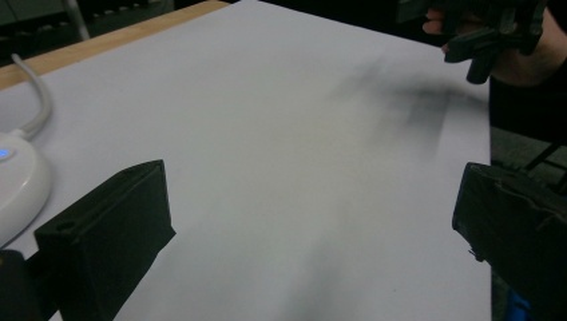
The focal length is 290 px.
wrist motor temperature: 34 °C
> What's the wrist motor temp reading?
34 °C
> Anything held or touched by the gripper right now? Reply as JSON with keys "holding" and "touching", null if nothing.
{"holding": null, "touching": null}
> What is the direct line distance between pixel 162,62 and the bare white sheet at 280,154, in cm?
23.6
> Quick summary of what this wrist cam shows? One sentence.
Two dark gripper fingers over an empty white surface, with a rounded white corded device at the left and a hand holding a dark object at the top right.
> Distance of the bare white sheet at 280,154 from the lens, in cm?
28.7
> Figure out the depth difference between pixel 157,22 and the closer pixel 129,240
I need it in cm.
45.9
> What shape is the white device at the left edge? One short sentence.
It looks rounded, like a disc or dome, with part of it cut off by the frame.
